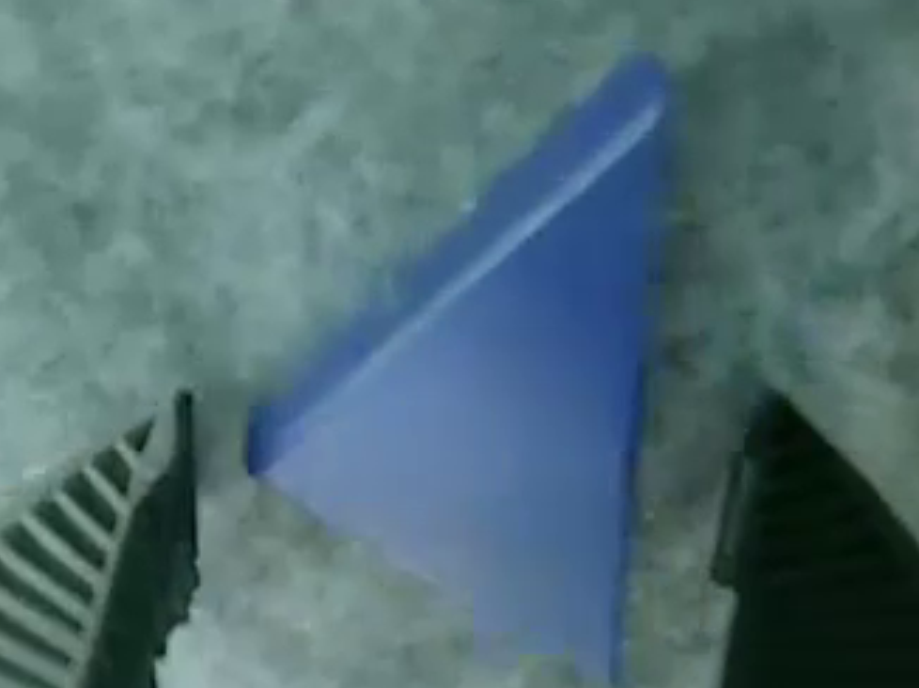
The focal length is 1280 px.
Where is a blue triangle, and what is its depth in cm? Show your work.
Pixel: (494, 384)
Edges: (325, 339), (644, 372)
Size in pixels = √((644 − 325)² + (372 − 339)²) = 321 px
Real size ≈ 3.2 cm
Depth = focal length × real size / size in pixels = 1280 × 3.2 / 321 = 12.8 cm
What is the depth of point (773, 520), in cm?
10.7
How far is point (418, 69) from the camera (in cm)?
11.9
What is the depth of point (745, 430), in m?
0.14
